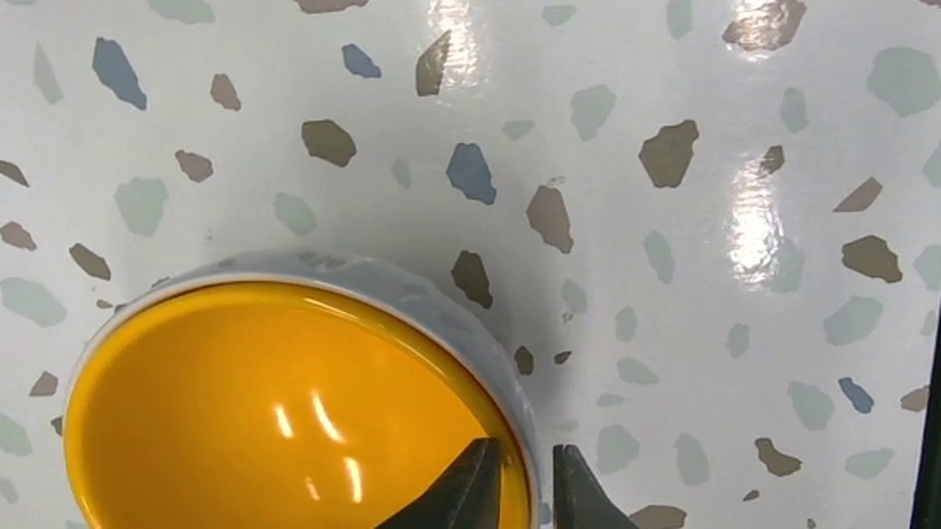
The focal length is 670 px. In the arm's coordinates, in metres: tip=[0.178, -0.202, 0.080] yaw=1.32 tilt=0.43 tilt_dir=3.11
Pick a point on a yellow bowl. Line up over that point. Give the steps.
Yellow bowl: at (254, 421)
Spot straight below the gripper: (528, 443)
Offset right in the image ~ -0.080 m
Offset up in the image ~ -0.013 m (measured in the arm's xy plane; from this camera angle, the point appears above the landing spot)
Image right, in the arm's axes = (cos(yaw), sin(yaw)) = (cos(1.32), sin(1.32)) = (0.248, 0.969)
Image up, in the arm's axes = (-sin(yaw), cos(yaw)) = (-0.969, 0.248)
Move = offset right * image right + offset up * image up = -0.080 * (0.248, 0.969) + (-0.013) * (-0.969, 0.248) = (-0.007, -0.081) m
Target = tip + move = (0.178, -0.202) + (-0.007, -0.081) = (0.171, -0.283) m
Distance to move = sqrt((-0.007)**2 + (-0.081)**2) = 0.081 m
Lined up to begin with (within 0.02 m)? 0.081 >= 0.02, so no
